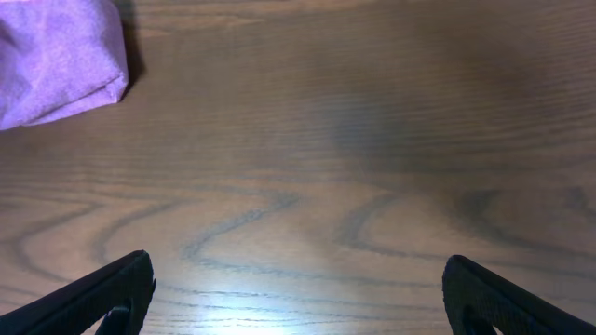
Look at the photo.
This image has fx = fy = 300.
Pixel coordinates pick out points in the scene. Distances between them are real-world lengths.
### Next, the distance between point x=67, y=257 and point x=18, y=145.
Around 14.1 cm, point to point.

### Which is further into the scene, point x=376, y=50 or point x=18, y=145?
Point x=18, y=145, it's more distant.

### Measure the straight-line distance from point x=576, y=83 to point x=170, y=166.
Somewhere around 35.5 cm.

### How distant is point x=181, y=247 from point x=376, y=50?
Roughly 25.2 cm.

### What's the z-distance of point x=576, y=83 from the camera?
24.1 cm, roughly.

### Find the depth of point x=290, y=21.
Point x=290, y=21 sits about 29.6 cm away.

### Say the depth of point x=181, y=247.
Approximately 27.0 cm.

### Estimate the distance between the camera and point x=67, y=257.
That's 28.7 cm.

